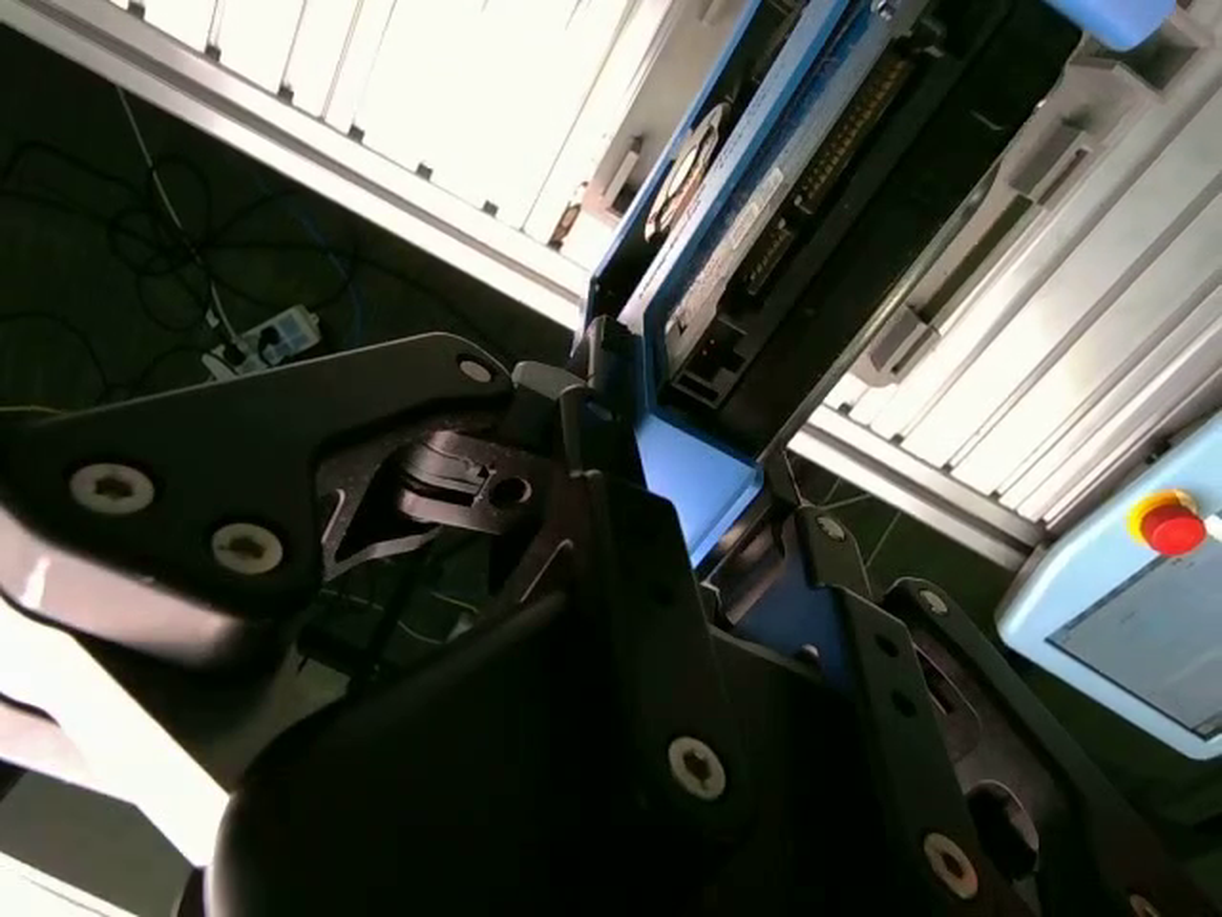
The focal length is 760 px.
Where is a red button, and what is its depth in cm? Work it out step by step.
Position in the image: (1173, 530)
Endpoints: (1153, 510), (1192, 549)
Size in pixels = √((1192 - 1153)² + (549 - 510)²) = 55 px
Actual size ≈ 3.0 cm
Depth = focal length · actual size / size in pixels = 760 · 3.0 / 55 = 41.5 cm
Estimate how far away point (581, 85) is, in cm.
37.9
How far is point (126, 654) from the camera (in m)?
0.065
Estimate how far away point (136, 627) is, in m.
0.064
